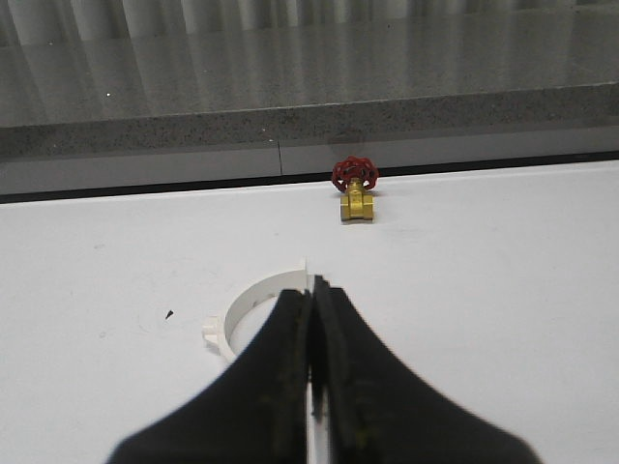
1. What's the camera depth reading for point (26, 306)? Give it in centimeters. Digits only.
41.1
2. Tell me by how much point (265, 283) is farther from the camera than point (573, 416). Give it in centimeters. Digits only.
11.8
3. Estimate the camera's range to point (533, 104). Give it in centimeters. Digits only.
52.9
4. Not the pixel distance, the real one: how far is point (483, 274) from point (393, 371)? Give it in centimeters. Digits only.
34.9
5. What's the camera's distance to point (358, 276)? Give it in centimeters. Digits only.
41.2
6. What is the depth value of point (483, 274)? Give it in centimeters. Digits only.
40.1
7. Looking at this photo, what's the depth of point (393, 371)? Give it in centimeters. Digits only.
7.9
